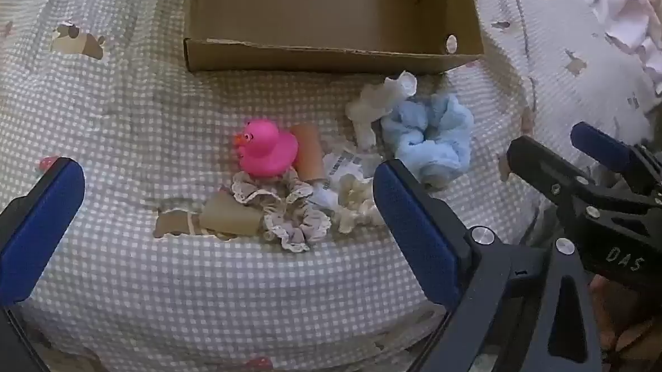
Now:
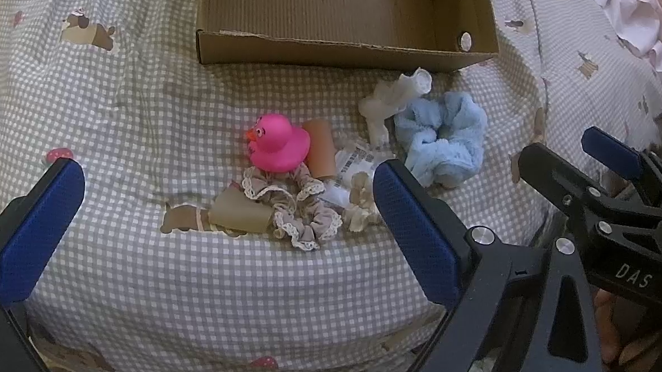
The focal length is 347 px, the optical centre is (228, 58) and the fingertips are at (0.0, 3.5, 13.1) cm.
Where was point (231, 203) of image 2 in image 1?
[221, 207]
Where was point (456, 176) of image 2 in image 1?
[444, 176]
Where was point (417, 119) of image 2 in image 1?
[404, 122]
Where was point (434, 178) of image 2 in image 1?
[422, 179]
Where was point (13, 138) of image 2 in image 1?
[6, 147]
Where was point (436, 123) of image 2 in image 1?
[422, 124]
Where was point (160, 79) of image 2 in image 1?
[149, 87]
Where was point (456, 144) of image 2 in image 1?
[443, 144]
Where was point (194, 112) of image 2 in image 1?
[183, 119]
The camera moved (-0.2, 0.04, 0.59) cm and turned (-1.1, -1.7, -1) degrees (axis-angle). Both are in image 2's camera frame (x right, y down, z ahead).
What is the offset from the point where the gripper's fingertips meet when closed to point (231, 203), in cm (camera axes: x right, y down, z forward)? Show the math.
In image 1: (221, 207)
Lens distortion: small
Corrected for the turn = (221, 207) rotated by (1.1, 1.7, 1) degrees = (229, 199)
Shift in y = 199 - 203 = -4 px, too small to triangulate
Estimated depth ≈ 23.7 cm
Right of the camera ≈ 0.2 cm
Down from the camera ≈ 10.5 cm
Offset = (right, down, depth) - fingertips = (0.2, 10.5, 23.7) - (0.0, 3.5, 13.1) = (0.2, 7.0, 10.6) cm
If I closed now, would that point be between the fingertips? no
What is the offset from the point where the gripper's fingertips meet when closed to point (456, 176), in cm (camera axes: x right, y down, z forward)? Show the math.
In image 1: (444, 176)
Lens distortion: too large to triangulate
Estimated depth ≈ 22.0 cm
Right of the camera ≈ 18.1 cm
Down from the camera ≈ 9.3 cm
Offset = (right, down, depth) - fingertips = (18.1, 9.3, 22.0) - (0.0, 3.5, 13.1) = (18.1, 5.8, 8.9) cm
If I closed now, would that point be between the fingertips? no
